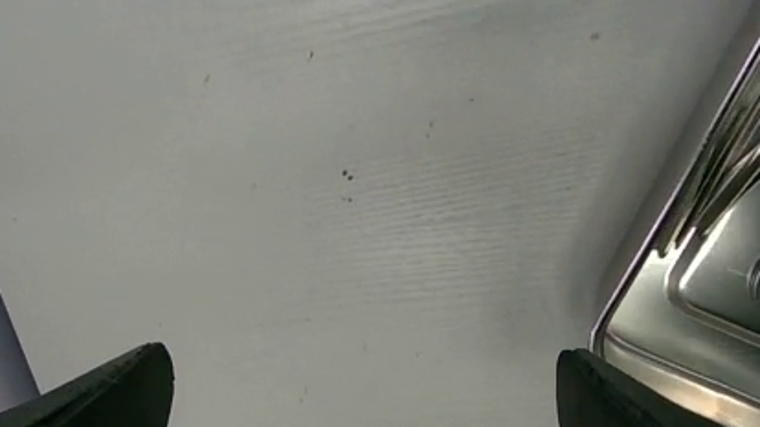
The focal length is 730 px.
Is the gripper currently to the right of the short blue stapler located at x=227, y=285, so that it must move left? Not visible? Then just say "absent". absent
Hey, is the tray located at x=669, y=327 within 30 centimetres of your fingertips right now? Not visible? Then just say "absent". Yes
